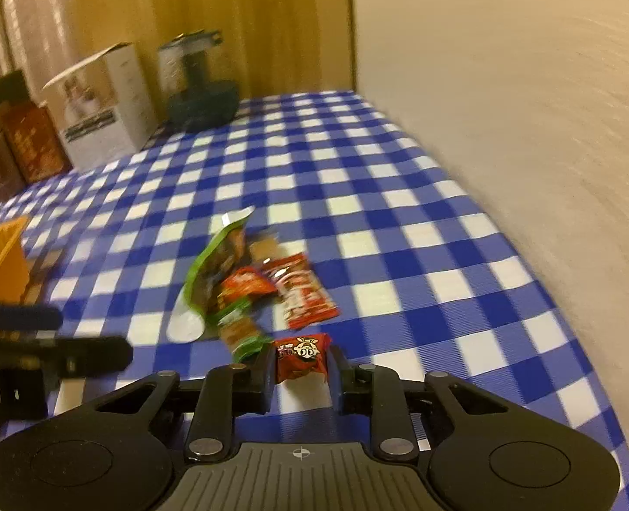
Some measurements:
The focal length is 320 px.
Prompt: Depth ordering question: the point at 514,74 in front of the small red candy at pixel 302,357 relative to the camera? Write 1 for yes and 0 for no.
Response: 0

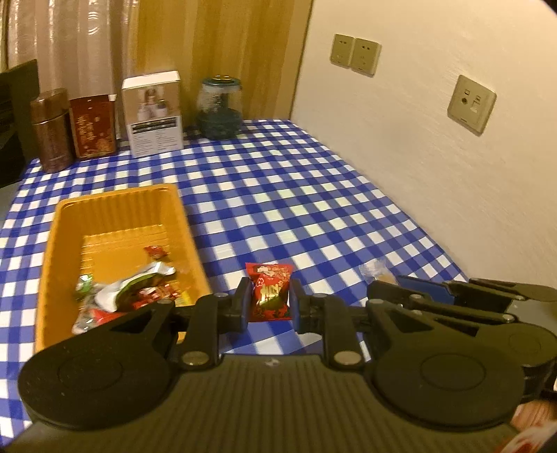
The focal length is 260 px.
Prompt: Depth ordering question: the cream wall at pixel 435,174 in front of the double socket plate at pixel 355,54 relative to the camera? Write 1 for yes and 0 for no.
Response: 1

